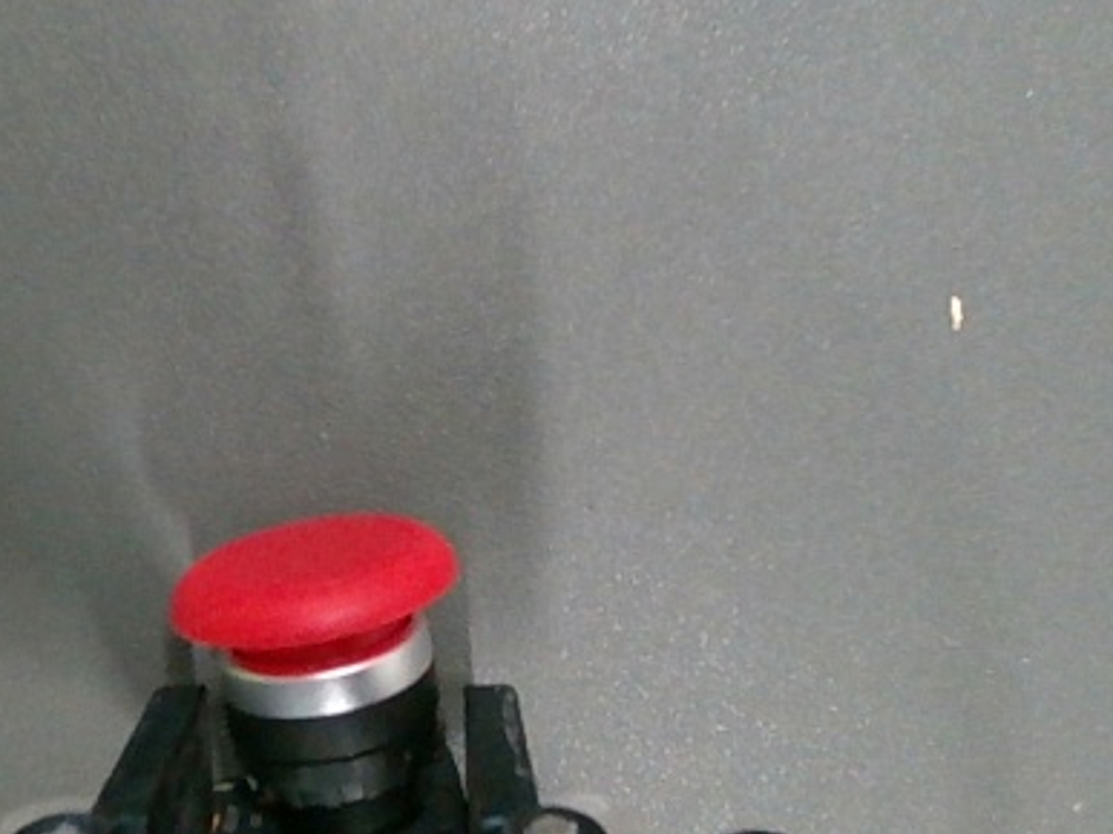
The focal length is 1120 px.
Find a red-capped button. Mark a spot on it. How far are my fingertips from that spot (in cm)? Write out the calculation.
Where the fingertips would meet: at (338, 799), depth ≈ 16.4 cm
Red-capped button: at (312, 582), depth ≈ 14.4 cm
Ahead = object depth - fingertip depth = 14.4 - 16.4 = -2.0 cm
Right of the fingertips ≈ -0.2 cm
Down from the fingertips ≈ -3.6 cm
Total distance = sqrt(ahead^2 + right^2 + down^2) = sqrt((-2.0)^2 + (-0.2)^2 + (-3.6)^2) = 4.1 cm
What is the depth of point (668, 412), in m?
0.17
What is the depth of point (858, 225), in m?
0.17
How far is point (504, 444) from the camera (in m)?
0.17
